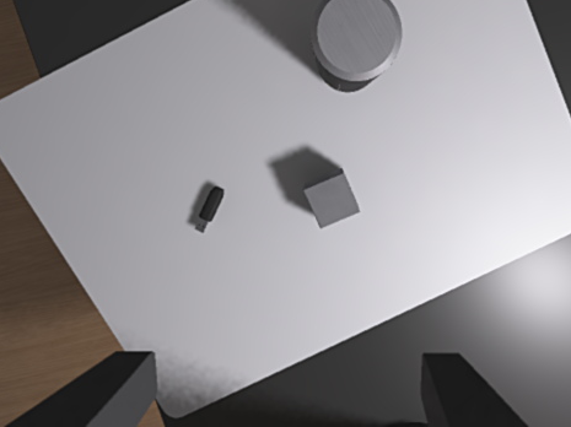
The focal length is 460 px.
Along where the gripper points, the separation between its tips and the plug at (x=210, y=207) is 12 inches.
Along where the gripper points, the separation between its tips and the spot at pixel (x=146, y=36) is 13 inches.
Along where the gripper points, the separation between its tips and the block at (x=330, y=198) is 12 inches.
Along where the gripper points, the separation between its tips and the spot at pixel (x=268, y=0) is 13 inches.
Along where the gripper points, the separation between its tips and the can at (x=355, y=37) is 8 inches.
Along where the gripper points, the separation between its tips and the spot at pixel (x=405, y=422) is 13 inches.
